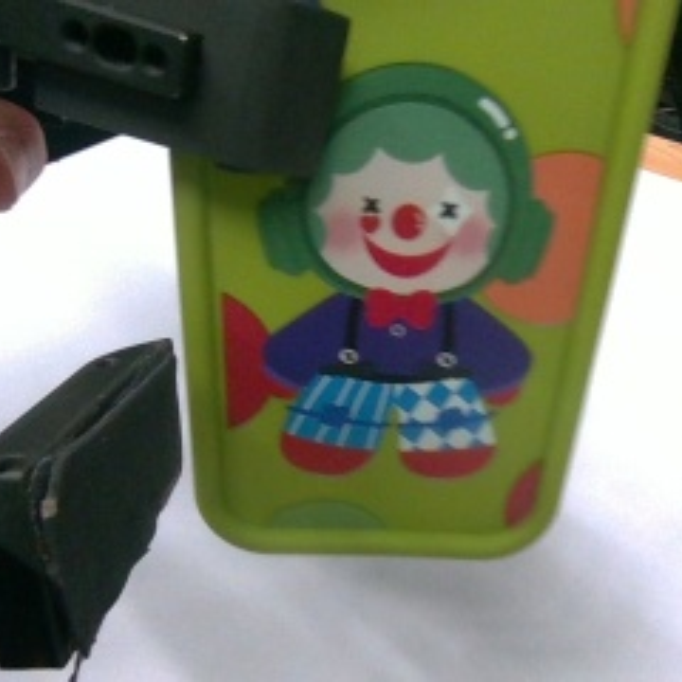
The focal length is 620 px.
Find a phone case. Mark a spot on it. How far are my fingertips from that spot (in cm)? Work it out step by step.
Where the fingertips would meet: pixel (422, 375), depth ≈ 11.2 cm
Phone case: pixel (393, 282), depth ≈ 9.6 cm
Forward = object depth - fingertip depth = 9.6 - 11.2 = -1.6 cm
Right of the fingertips ≈ -0.6 cm
Down from the fingertips ≈ -1.5 cm
Distance = sqrt(forward^2 + right^2 + down^2) = sqrt((-1.6)^2 + (-0.6)^2 + (-1.5)^2) = 2.3 cm
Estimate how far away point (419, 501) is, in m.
0.125
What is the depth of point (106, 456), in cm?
7.2
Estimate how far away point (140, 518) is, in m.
0.083
